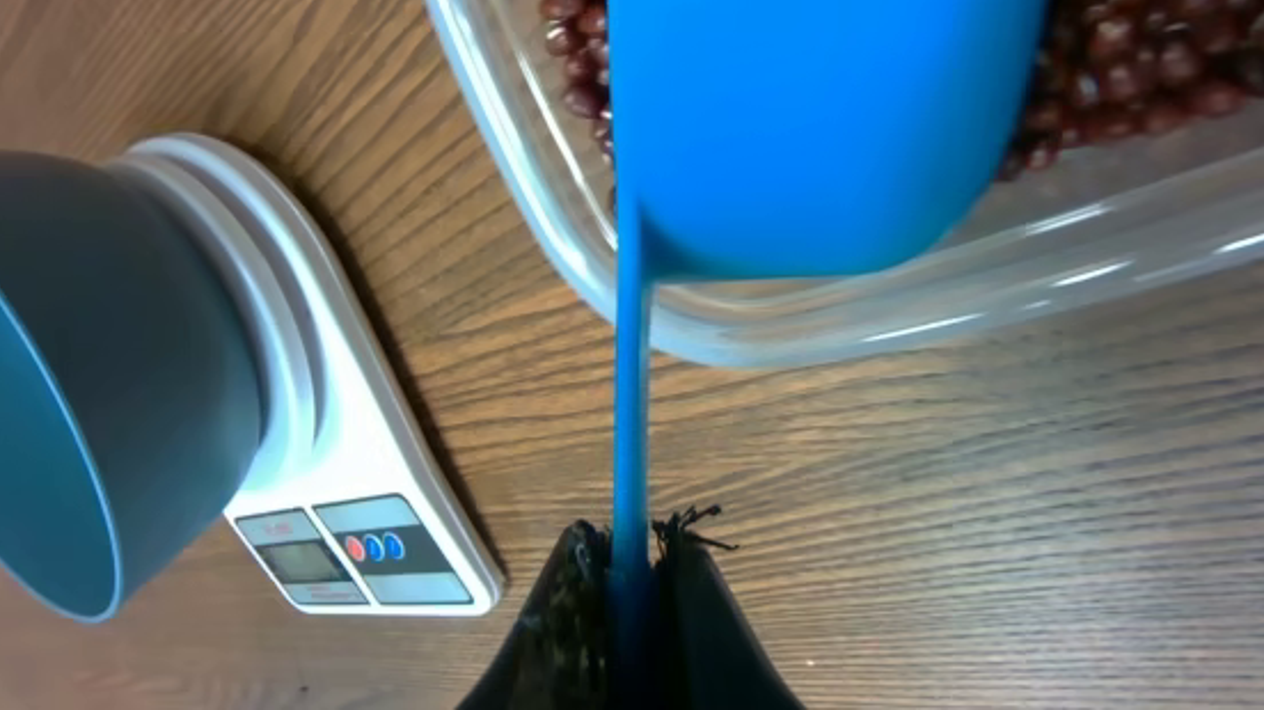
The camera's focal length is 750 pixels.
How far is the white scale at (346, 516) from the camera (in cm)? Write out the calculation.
Real size: about 21.7 cm
Edges: (154, 141), (398, 615)
Apparent size = sqrt((398 - 154)^2 + (615 - 141)^2) = 533 px
Depth = focal length * real size / apparent size = 750 * 21.7 / 533 = 30.5 cm
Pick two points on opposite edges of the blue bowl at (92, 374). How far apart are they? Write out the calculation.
Real size: about 15.3 cm
Edges: (95, 170), (95, 619)
Apparent size = 619 - 170 = 449 px
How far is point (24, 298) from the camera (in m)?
0.193
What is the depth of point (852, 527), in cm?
21.1
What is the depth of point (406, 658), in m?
0.361
